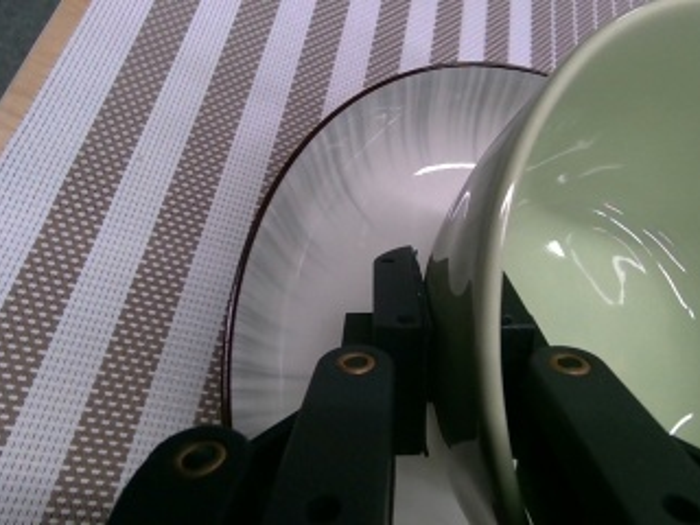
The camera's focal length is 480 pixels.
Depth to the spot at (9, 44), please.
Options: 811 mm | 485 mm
811 mm
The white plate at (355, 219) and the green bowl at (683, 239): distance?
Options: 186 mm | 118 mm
118 mm
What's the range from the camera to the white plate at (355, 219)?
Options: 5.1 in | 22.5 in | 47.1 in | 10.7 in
5.1 in
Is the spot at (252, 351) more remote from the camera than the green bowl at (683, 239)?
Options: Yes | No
No
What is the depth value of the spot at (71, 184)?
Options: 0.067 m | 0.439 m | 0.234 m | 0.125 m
0.125 m
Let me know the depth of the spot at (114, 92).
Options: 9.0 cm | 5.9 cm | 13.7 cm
13.7 cm
